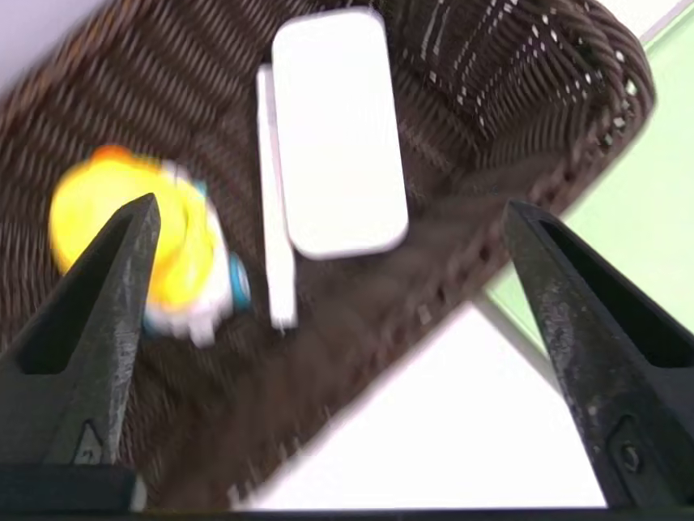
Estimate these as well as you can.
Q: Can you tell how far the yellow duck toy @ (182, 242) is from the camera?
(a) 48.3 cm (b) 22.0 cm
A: b
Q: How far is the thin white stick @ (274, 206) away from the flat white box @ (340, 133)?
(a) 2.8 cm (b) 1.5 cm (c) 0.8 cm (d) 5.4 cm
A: d
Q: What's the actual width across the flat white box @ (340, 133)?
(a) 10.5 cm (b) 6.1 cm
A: b
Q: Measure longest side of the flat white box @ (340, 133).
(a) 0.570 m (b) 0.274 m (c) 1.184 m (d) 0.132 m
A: d
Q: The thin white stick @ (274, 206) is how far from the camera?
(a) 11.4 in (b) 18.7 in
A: a
